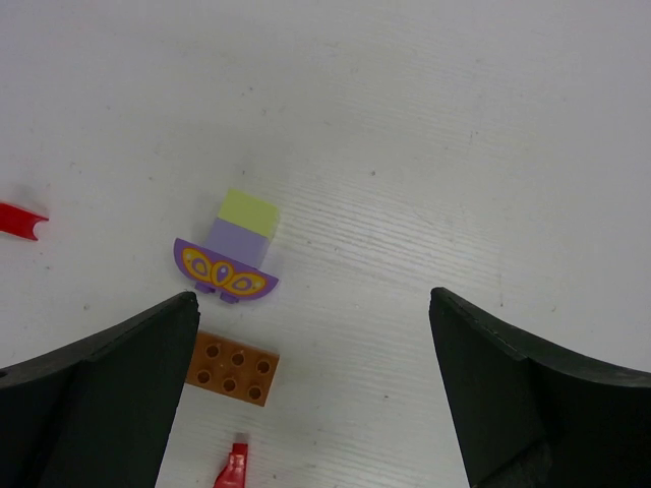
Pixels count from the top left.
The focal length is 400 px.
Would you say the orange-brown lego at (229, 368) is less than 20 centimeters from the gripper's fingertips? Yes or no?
Yes

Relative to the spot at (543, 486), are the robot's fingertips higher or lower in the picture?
The robot's fingertips are higher in the picture.

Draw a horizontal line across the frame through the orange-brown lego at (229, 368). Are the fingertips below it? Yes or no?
No.

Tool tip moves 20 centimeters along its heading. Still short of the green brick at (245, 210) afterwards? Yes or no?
No

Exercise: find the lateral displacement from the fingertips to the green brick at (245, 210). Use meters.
From here, 0.042 meters left.

